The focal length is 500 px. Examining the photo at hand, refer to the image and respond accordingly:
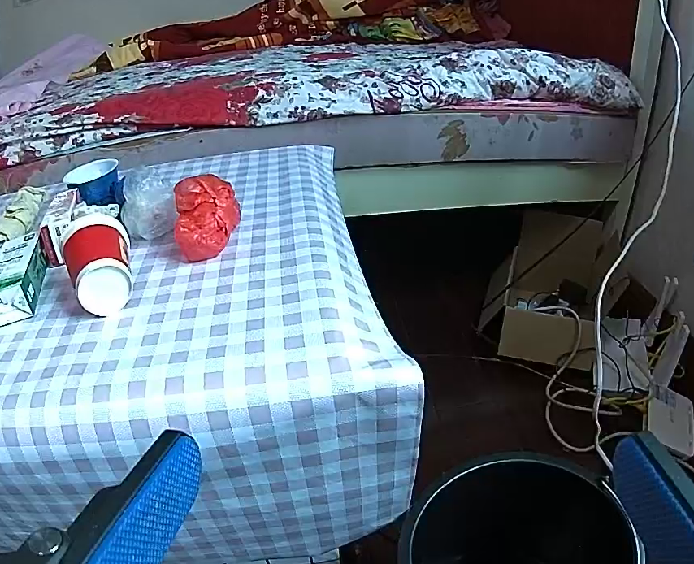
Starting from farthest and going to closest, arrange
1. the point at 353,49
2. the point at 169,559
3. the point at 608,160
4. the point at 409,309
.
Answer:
the point at 353,49 > the point at 409,309 > the point at 608,160 > the point at 169,559

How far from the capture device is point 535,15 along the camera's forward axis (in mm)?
1238

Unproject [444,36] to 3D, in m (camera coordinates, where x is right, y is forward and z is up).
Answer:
(0.286, 1.411, 0.773)

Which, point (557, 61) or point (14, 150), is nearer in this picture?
point (14, 150)

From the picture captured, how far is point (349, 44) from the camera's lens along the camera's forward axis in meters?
1.38

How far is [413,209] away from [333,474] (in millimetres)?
659

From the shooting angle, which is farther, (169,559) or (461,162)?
(461,162)

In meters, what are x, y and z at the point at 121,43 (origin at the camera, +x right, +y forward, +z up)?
(-0.815, 1.491, 0.831)

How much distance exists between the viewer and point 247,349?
0.35m

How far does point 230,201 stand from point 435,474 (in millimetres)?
530

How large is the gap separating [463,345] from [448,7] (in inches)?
43.53

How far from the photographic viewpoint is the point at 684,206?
85.3cm

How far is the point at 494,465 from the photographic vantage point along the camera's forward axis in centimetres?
48.1

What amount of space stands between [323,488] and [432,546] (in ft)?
0.67

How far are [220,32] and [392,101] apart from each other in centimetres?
111.0

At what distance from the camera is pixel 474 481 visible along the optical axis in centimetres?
48.5

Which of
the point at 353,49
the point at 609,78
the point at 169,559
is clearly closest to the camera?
the point at 169,559

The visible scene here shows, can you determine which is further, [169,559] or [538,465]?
[538,465]

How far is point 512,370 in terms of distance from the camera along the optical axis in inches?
36.76

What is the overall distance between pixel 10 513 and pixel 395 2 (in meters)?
1.58

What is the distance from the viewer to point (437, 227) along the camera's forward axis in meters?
1.42

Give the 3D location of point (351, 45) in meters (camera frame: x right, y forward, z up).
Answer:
(-0.001, 1.386, 0.711)

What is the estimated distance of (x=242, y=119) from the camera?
79.6 centimetres
